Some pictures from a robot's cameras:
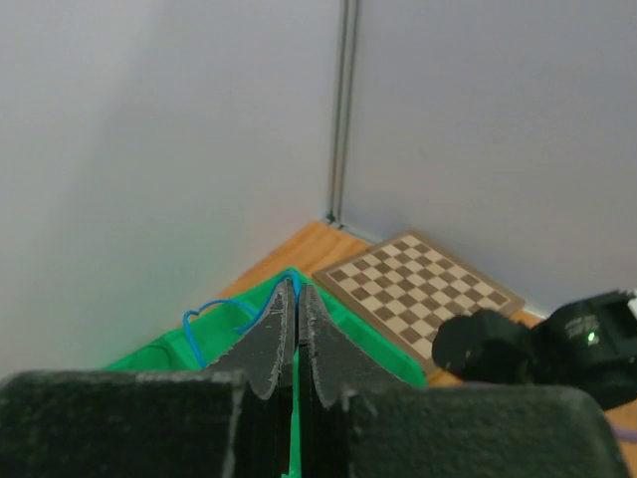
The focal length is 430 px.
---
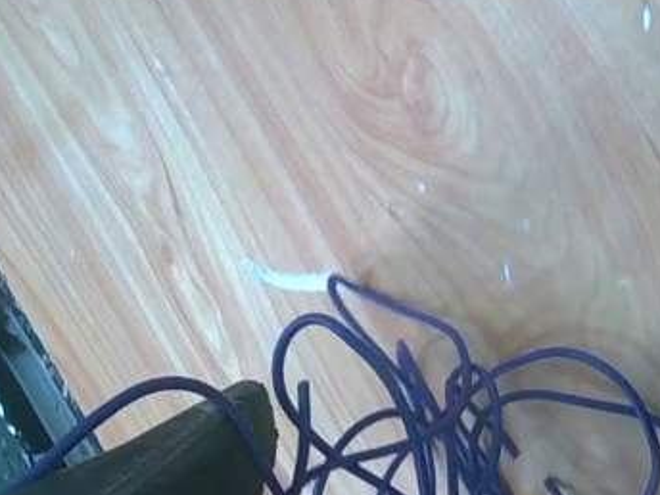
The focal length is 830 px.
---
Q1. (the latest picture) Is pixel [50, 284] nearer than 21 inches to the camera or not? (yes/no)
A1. Yes.

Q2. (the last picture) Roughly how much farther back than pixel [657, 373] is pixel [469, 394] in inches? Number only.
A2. 1.1

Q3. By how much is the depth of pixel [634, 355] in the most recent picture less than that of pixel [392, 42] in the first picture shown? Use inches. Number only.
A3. 26.0

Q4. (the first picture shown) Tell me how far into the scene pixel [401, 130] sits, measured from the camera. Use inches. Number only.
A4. 34.9

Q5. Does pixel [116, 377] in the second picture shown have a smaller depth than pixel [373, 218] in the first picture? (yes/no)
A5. Yes.

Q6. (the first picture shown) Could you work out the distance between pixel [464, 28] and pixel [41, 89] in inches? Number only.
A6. 25.2

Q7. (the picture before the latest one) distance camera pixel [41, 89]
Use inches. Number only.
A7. 17.0

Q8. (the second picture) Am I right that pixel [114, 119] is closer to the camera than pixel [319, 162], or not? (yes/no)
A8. No.

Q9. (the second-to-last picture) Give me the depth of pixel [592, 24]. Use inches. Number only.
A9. 25.0

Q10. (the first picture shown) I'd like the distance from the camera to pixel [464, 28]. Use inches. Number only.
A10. 28.8

